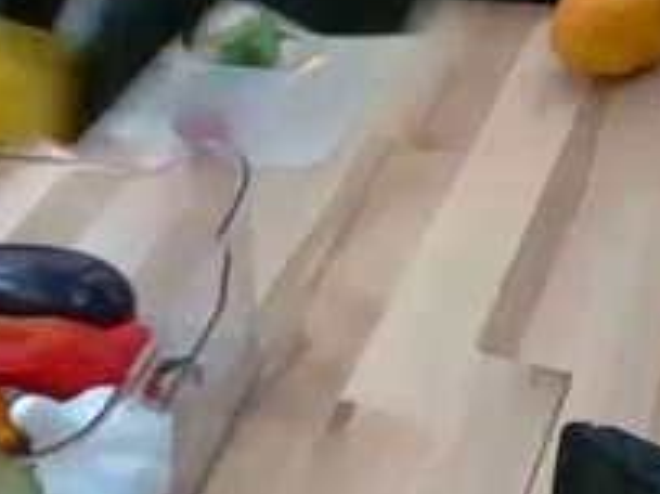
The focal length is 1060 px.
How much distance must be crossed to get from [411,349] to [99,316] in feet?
0.465

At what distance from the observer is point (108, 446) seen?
1.306 feet

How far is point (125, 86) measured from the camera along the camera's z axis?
31.4 centimetres

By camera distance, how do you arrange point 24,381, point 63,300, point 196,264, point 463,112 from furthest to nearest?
point 463,112 > point 196,264 > point 63,300 > point 24,381

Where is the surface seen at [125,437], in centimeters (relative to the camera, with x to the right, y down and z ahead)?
(-8.0, 7.4, 40.3)

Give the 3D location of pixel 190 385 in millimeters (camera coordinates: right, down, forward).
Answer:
(-64, 63, 475)

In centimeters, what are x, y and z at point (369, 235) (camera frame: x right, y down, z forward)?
(1.7, -0.5, 54.1)

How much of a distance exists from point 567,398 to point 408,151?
0.605ft

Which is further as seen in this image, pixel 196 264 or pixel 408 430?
pixel 196 264

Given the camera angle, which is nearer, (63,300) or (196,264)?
(63,300)

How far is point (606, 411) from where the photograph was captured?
1.471ft

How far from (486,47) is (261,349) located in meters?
0.263

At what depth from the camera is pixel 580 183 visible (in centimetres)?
55.4

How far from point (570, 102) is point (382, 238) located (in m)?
0.143

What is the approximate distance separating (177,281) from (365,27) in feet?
0.916

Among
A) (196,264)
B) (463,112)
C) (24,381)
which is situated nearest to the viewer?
(24,381)

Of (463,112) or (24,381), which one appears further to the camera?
(463,112)

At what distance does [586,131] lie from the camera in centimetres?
58.4

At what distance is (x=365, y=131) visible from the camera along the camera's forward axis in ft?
1.992

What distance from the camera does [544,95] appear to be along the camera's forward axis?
611mm

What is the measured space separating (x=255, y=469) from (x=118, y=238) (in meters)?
0.176

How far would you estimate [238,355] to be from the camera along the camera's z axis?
1.597 ft

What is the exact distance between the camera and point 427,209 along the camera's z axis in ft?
1.808
